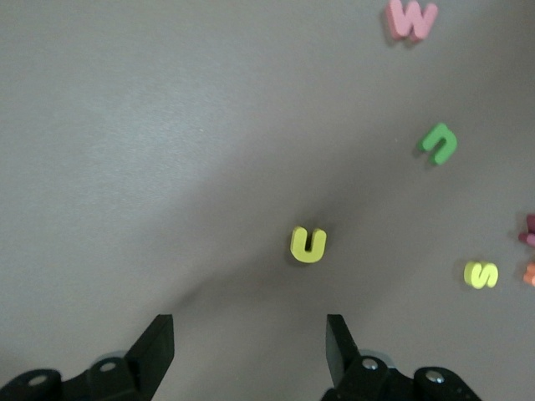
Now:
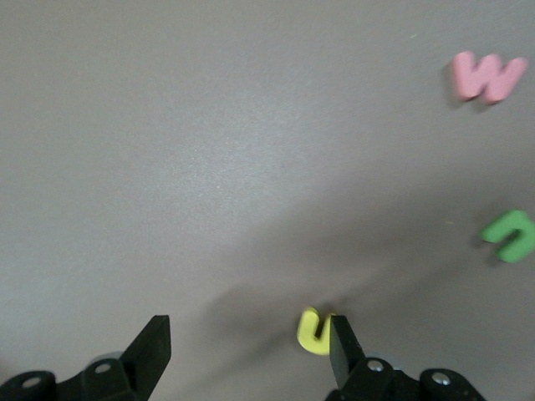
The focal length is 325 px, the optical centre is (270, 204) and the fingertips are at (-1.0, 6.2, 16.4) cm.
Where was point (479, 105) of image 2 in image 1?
[409, 43]
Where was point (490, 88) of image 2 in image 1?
[415, 28]
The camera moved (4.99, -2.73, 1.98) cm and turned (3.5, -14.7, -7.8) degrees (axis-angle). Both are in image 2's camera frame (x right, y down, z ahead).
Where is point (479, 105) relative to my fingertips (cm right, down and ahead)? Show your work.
In image 1: (409, 43)
Lens distortion: small
With the camera's turn undone = (409, 43) rotated by (-3.5, 14.7, 7.8) degrees = (540, 71)
Disparity in x = 540 - 479 = 61 px
Pixels from centre = 540 - 270 = 270 px
Depth = (focal length * move right - pixels from centre * move ahead) / disparity = (325 * 4.99 - 270 * 1.98) / 61 = (1621.75 - 534.6) / 61 = 1087.15 / 61 = 17.8 cm
Right of the camera = (x - centre x) * depth / focal length = (479 - 270) * 17.8 / 325 = 11.4 cm
Down from the camera = (y - centre y) * depth / focal length = (105 - 204) * 17.8 / 325 = -5.4 cm
From the fingertips = (right, down, depth) - fingertips = (11.4, -5.4, 17.8) - (-1.0, 6.2, 16.4) = (12.4, -11.6, 1.4) cm
Between the fingers? no
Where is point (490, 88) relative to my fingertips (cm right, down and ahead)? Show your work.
In image 1: (415, 28)
Lens distortion: small
With the camera's turn undone = (415, 28) rotated by (-3.5, 14.7, 7.8) degrees = (550, 55)
Disparity in x = 550 - 490 = 60 px
Pixels from centre = 550 - 270 = 280 px
Depth = (focal length * move right - pixels from centre * move ahead) / disparity = (325 * 4.99 - 280 * 1.98) / 60 = (1621.75 - 554.4) / 60 = 1067.35 / 60 = 17.8 cm
Right of the camera ≈ 12.2 cm
Down from the camera ≈ -6.5 cm
From the fingertips = (right, down, depth) - fingertips = (12.2, -6.5, 17.8) - (-1.0, 6.2, 16.4) = (13.2, -12.7, 1.4) cm
Between the fingers? no
